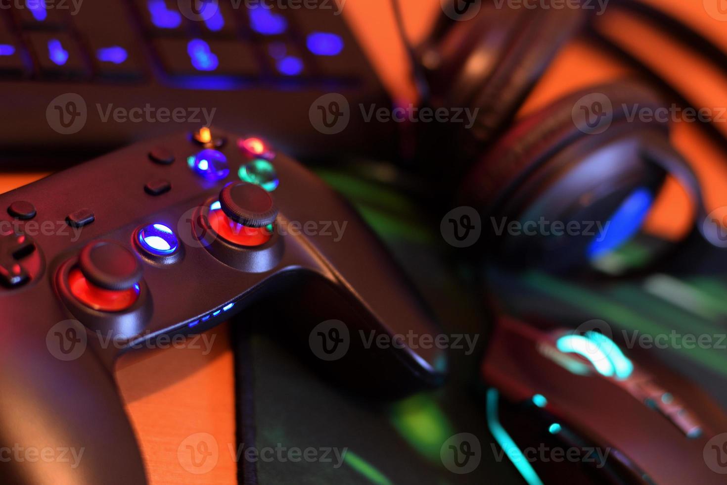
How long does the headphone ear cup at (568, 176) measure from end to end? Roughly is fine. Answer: 0.09 m
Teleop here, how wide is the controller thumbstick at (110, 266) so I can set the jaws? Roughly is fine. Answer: 0.02 m
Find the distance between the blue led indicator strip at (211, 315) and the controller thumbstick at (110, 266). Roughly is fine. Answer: 0.03 m
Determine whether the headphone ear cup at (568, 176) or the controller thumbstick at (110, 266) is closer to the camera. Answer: the controller thumbstick
